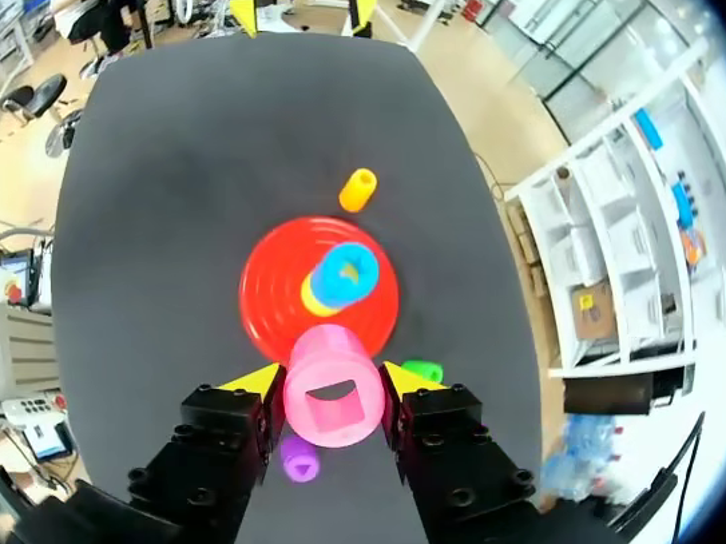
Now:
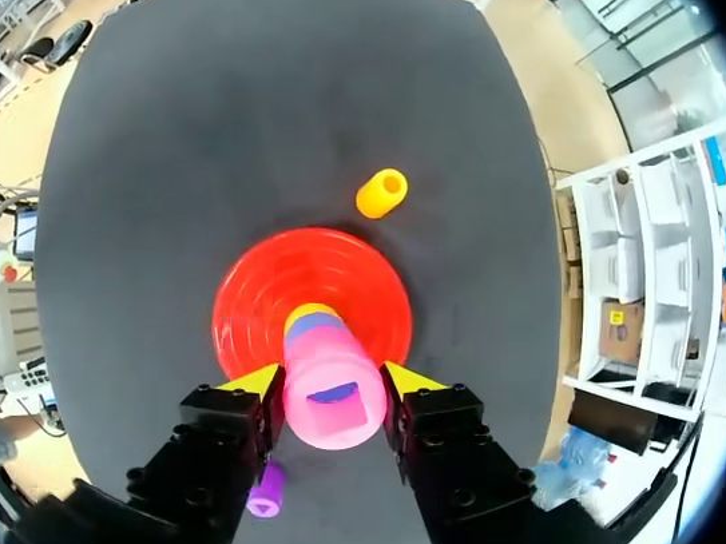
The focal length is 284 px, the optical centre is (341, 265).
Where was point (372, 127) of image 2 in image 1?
[343, 149]
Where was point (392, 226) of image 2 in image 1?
[367, 215]
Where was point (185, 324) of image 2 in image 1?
[212, 304]
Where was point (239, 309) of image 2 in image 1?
[264, 278]
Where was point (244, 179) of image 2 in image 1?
[254, 189]
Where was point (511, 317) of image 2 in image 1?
[474, 277]
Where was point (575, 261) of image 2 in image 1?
[535, 262]
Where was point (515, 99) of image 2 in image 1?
[447, 118]
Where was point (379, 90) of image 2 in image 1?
[344, 123]
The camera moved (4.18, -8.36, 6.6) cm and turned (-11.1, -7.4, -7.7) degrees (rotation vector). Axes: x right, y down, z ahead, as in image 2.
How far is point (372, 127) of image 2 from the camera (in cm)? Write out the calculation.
Same point in image 1: (343, 149)
Lens distortion: too large to triangulate
Depth ≈ 26.0 cm
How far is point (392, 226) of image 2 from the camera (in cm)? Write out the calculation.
Same point in image 1: (367, 215)
Lens distortion: small
Without the rotation = (367, 215) rotated by (11.1, 7.4, 7.7) degrees = (418, 161)
Parallax in y = 161 - 226 = -65 px
Pixels from centre = 161 - 265 = -104 px
Depth = (focal length × move down - pixels from centre × move ahead) / parallax = (284 × (-8.36) - (-104) × 6.6) / (-65) = (-2374.24 - (-686.4)) / (-65) = -1687.84 / (-65) = 26.0 cm
